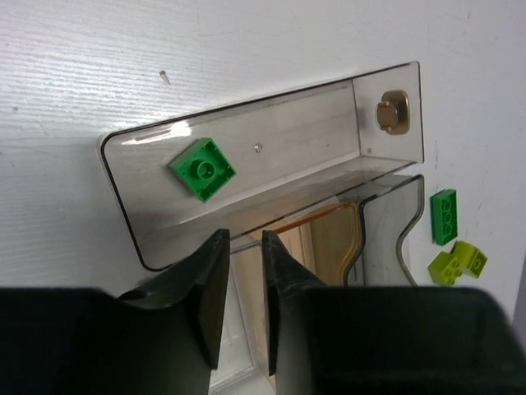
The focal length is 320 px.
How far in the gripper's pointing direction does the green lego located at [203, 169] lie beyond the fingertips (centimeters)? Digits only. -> 7.5
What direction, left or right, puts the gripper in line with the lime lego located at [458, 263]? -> right
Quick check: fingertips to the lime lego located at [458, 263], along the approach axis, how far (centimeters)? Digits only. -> 11.1
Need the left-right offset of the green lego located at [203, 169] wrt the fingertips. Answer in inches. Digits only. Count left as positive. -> +1.3
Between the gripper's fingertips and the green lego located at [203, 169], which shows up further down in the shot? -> the gripper's fingertips
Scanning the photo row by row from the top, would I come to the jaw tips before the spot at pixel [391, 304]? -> yes
